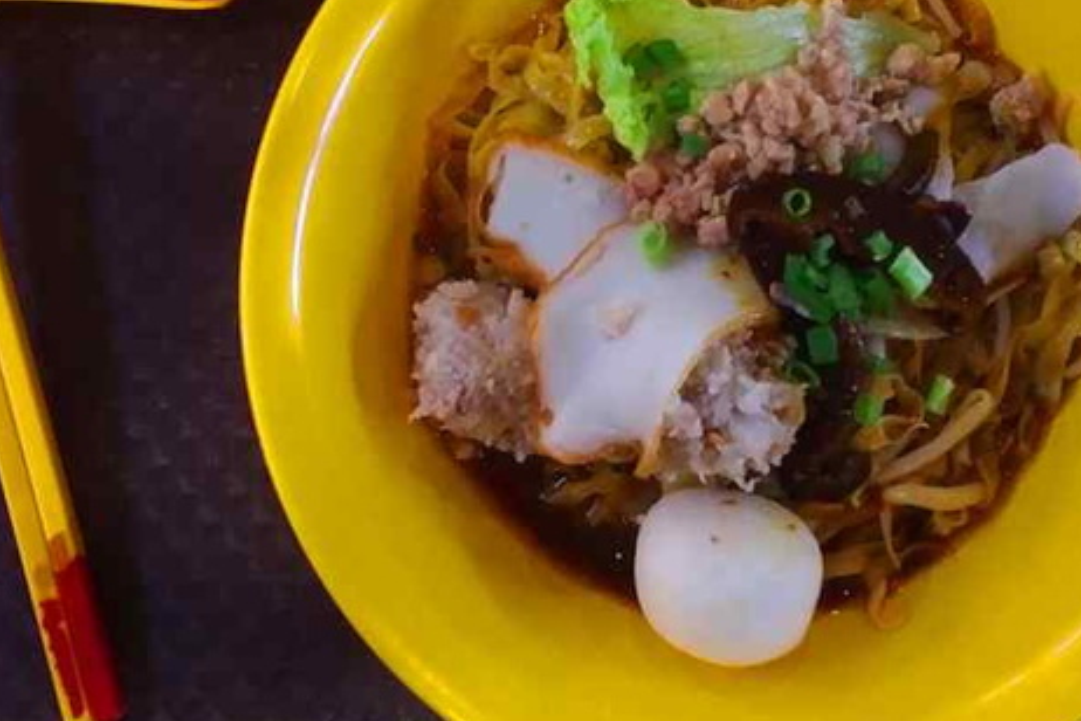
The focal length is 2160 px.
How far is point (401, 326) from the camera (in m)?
0.487
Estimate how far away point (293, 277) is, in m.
0.457
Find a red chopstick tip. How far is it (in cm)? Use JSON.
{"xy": [87, 644], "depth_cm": 49.6}
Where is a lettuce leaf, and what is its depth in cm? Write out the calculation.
Location: (689, 26)
Edges: (567, 22), (927, 40)
Span in pixels = √((927 − 567)² + (40 − 22)²) = 360 px
True span ≈ 7.8 cm
Depth = focal length × true span ÷ span in pixels = 2160 × 7.8 ÷ 360 = 46.8 cm
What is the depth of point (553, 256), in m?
0.473
